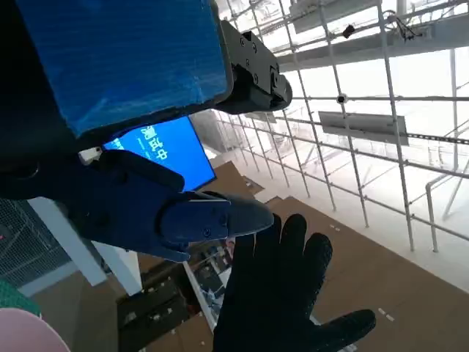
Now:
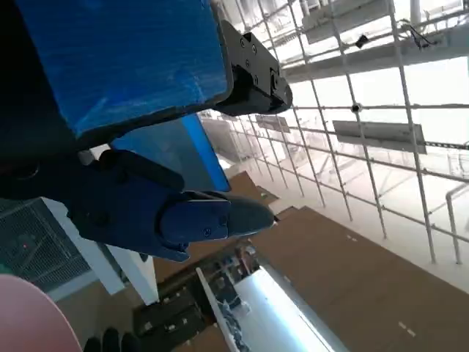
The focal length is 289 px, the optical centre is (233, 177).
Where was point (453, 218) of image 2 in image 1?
[432, 208]
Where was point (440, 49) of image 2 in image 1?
[424, 41]
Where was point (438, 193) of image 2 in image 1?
[418, 184]
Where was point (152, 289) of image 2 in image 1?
[136, 280]
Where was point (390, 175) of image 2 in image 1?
[373, 166]
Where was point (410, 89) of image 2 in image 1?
[394, 80]
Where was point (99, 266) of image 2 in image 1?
[80, 257]
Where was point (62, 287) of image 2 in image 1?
[41, 278]
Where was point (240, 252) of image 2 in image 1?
[225, 242]
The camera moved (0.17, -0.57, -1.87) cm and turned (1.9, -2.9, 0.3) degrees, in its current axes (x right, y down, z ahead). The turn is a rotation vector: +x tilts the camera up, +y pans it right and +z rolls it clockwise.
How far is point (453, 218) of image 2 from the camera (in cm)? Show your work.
In image 1: (432, 208)
Lens distortion: small
Corrected for the turn = (432, 208) rotated by (-1.9, 2.9, -0.3) degrees = (455, 218)
Disparity in x = 455 − 453 = 2 px, too small to triangulate
Estimated depth ≈ 274.4 cm
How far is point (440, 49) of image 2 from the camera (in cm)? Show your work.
In image 1: (424, 41)
Lens distortion: small
Corrected for the turn = (424, 41) rotated by (-1.9, 2.9, -0.3) degrees = (442, 47)
Disparity in x = 442 − 440 = 2 px, too small to triangulate
Estimated depth ≈ 207.6 cm
